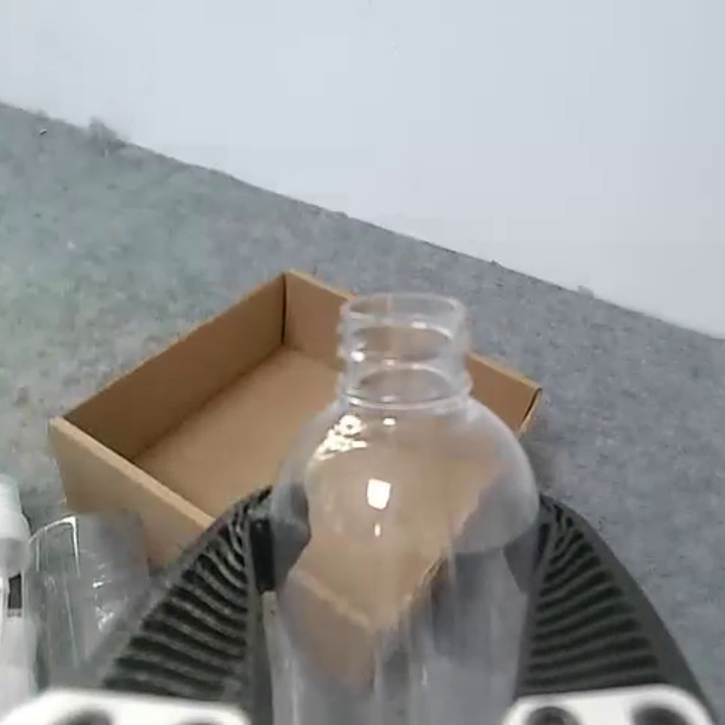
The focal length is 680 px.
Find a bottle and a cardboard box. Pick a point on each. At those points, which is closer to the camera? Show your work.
Bottle: pixel (407, 497), depth: about 10.5 cm
Cardboard box: pixel (188, 434), depth: about 33.4 cm
Depths: 10.5 < 33.4
Closer to the camera: bottle
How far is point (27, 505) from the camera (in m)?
0.297
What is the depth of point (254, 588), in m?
0.098
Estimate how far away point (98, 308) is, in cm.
39.7
